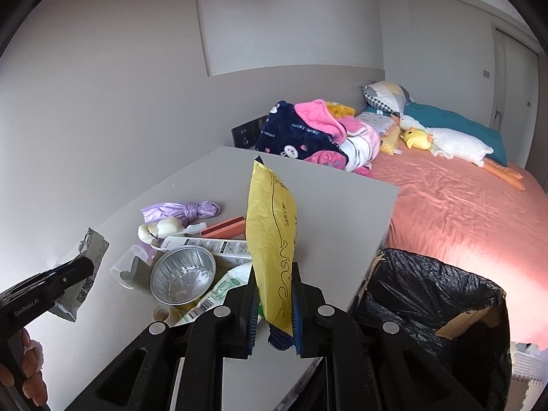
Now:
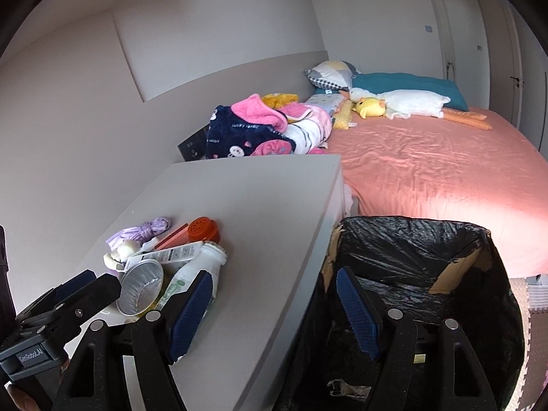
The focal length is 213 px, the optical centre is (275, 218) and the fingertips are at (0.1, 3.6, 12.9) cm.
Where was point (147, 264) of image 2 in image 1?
[195, 251]
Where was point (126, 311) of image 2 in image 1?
[159, 295]
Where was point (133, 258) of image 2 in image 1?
[175, 238]
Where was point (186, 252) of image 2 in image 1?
[243, 249]
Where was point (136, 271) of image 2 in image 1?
[180, 254]
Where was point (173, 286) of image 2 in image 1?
[226, 284]
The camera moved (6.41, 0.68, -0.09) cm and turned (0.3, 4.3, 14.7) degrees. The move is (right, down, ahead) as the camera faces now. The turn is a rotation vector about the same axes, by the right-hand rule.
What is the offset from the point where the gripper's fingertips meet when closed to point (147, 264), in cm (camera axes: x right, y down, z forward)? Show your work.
Match in image 1: (195, 251)
Lens distortion: too large to triangulate
Estimated depth ≈ 23.9 cm
Right of the camera ≈ -16.9 cm
Down from the camera ≈ 6.2 cm
Offset = (right, down, depth) − fingertips = (-16.9, 6.2, 23.9) − (0.1, 3.6, 12.9) = (-17.0, 2.6, 11.0) cm
Would closing now pinch that exact spot? no
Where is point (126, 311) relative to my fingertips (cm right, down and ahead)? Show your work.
Match in image 1: (159, 295)
Lens distortion: too large to triangulate
Estimated depth ≈ 19.2 cm
Right of the camera ≈ -18.0 cm
Down from the camera ≈ 11.3 cm
Offset = (right, down, depth) − fingertips = (-18.0, 11.3, 19.2) − (0.1, 3.6, 12.9) = (-18.1, 7.7, 6.3) cm
Would closing now pinch that exact spot? no
